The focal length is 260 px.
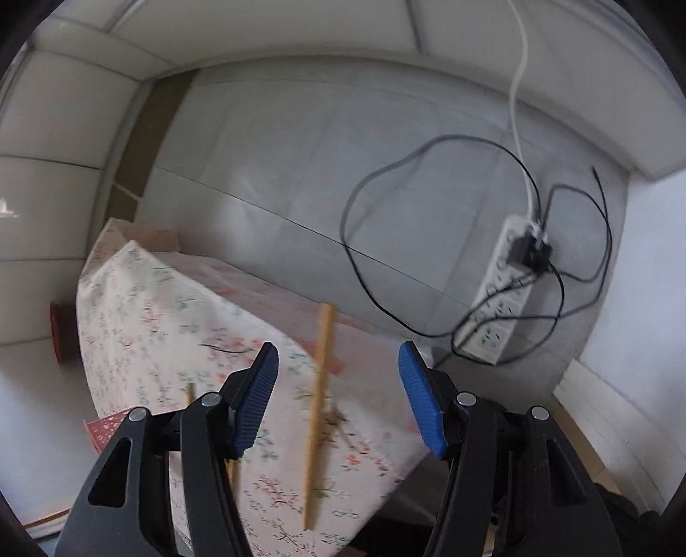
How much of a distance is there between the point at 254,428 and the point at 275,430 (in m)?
0.114

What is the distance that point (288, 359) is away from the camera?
18.8 cm

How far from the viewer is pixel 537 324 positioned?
31.1cm

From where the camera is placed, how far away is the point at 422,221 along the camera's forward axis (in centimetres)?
37.4

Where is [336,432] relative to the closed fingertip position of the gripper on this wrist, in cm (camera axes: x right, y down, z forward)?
(-0.3, 6.4, 2.8)

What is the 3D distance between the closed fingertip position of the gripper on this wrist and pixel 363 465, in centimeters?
9.3

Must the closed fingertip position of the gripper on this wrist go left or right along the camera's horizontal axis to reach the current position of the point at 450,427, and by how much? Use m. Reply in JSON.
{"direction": "right", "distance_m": 0.032}

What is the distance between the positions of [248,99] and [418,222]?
487 mm

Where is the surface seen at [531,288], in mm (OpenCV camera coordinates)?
(267, 7, 295)

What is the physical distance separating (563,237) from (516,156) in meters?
0.147

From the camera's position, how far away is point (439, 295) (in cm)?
37.3

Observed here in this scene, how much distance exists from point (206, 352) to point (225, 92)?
67.0 centimetres

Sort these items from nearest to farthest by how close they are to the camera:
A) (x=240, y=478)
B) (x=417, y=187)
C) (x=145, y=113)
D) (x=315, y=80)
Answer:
(x=240, y=478)
(x=417, y=187)
(x=315, y=80)
(x=145, y=113)

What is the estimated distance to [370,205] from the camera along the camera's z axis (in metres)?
0.401

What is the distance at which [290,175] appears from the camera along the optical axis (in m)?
0.450

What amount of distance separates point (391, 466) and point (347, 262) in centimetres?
32.1

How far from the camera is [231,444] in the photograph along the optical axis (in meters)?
0.060

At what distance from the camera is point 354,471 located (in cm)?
15.3

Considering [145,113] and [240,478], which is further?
[145,113]

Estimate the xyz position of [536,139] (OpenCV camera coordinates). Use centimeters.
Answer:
(32.4, -23.6, 29.1)

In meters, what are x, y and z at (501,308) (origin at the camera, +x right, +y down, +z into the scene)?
(0.223, 0.034, 0.312)

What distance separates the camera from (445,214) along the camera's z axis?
361 mm

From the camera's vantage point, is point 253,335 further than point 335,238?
No

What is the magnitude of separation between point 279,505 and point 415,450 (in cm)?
15.9

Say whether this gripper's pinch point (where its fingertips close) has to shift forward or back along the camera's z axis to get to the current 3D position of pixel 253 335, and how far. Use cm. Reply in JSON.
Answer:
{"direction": "forward", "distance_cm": 7.3}

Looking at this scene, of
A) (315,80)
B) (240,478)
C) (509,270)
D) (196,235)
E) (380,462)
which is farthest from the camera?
(196,235)

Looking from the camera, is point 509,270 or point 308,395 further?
point 509,270
